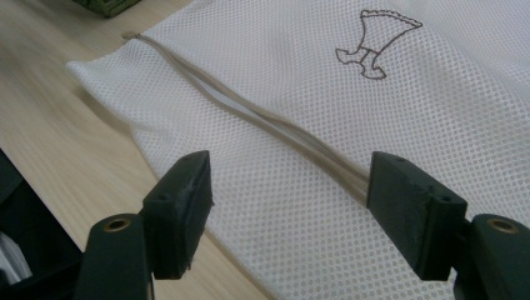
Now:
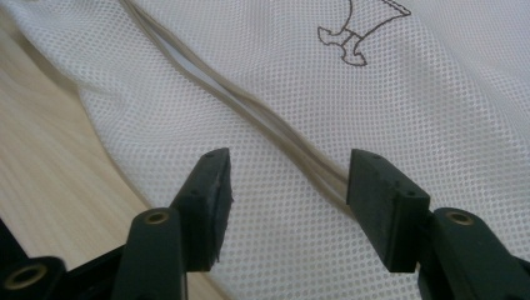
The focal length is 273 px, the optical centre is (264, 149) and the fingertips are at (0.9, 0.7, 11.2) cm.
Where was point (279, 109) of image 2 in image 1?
[309, 127]
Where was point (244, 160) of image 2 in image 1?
[283, 177]
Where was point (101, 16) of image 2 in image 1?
[145, 66]
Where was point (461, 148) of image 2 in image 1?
[494, 144]
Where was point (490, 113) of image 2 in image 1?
[519, 107]
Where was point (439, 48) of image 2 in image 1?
[455, 52]
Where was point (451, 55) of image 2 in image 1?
[469, 57]
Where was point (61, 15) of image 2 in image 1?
[113, 69]
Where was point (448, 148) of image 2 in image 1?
[480, 146]
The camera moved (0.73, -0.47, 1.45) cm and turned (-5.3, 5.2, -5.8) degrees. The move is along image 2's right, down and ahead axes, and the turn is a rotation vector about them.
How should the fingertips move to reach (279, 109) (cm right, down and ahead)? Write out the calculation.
Match in image 1: (309, 127)
Lens distortion: small
Without the rotation = (309, 127) rotated by (5.3, -5.2, 5.8) degrees = (287, 105)
Shift in x = 287 - 279 = 8 px, too small to triangulate
Depth by eye ≈ 17.7 cm
Right of the camera = (x - centre x) * depth / focal length = (279 - 264) * 17.7 / 273 = 1.0 cm
Down from the camera = (y - centre y) * depth / focal length = (109 - 149) * 17.7 / 273 = -2.6 cm
Offset = (right, down, depth) - fingertips = (1.0, -2.6, 17.7) - (0.9, 0.7, 11.2) = (0.1, -3.3, 6.5) cm
Between the fingers? no
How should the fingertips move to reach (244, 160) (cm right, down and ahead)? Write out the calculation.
Match in image 1: (283, 177)
Lens distortion: small
Without the rotation = (283, 177) rotated by (5.3, -5.2, 5.8) degrees = (257, 152)
Shift in x = 257 - 244 = 13 px
Pixels from centre = 257 - 264 = -7 px
Depth = (focal length * move right - pixels from centre * move ahead) / shift = (273 * 0.73 - (-7) * 1.45) / 13 = (199.29 - (-10.15)) / 13 = 209.44 / 13 = 16.1 cm
Right of the camera = (x - centre x) * depth / focal length = (244 - 264) * 16.1 / 273 = -1.2 cm
Down from the camera = (y - centre y) * depth / focal length = (160 - 149) * 16.1 / 273 = 0.6 cm
Offset = (right, down, depth) - fingertips = (-1.2, 0.6, 16.1) - (0.9, 0.7, 11.2) = (-2.1, -0.1, 4.9) cm
Between the fingers? no
